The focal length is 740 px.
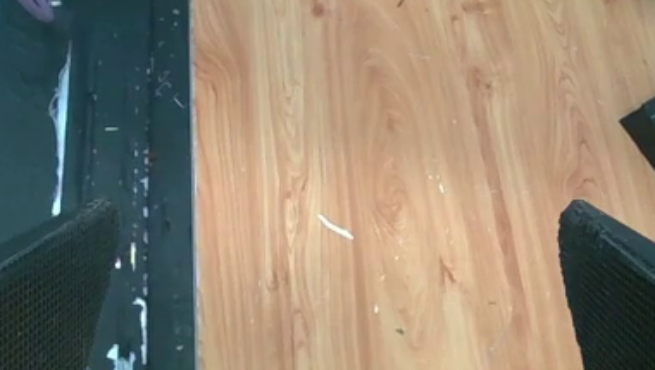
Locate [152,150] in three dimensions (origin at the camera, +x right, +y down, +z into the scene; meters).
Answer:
(-0.134, -0.028, 0.581)

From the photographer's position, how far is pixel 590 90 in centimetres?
73.8

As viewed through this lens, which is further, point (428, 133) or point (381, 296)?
point (428, 133)

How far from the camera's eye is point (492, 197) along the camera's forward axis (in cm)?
65.6

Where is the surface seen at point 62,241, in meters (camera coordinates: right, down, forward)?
(-0.044, 0.009, 0.128)

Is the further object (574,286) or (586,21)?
(586,21)

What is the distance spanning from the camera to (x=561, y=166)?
0.690m

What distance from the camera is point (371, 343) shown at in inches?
22.64

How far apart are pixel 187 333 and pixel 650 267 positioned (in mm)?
467

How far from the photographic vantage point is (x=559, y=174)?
68.6 cm

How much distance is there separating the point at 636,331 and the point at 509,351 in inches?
20.52

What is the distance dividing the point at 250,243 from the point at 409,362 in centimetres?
15.1

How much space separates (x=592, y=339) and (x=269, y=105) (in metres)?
0.512

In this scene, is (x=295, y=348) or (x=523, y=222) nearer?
(x=295, y=348)

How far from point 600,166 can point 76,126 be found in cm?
47.4

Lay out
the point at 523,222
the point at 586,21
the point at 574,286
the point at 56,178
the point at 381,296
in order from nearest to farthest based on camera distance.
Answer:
1. the point at 574,286
2. the point at 56,178
3. the point at 381,296
4. the point at 523,222
5. the point at 586,21

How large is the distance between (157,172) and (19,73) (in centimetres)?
12.8

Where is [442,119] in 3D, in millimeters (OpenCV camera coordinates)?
(105, -60, 670)

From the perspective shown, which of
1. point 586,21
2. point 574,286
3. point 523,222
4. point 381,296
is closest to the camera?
point 574,286

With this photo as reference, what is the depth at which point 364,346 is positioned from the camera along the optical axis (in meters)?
0.572

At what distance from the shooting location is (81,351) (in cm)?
13.8

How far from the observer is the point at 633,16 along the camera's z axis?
79.9 centimetres

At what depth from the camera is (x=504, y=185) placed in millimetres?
664
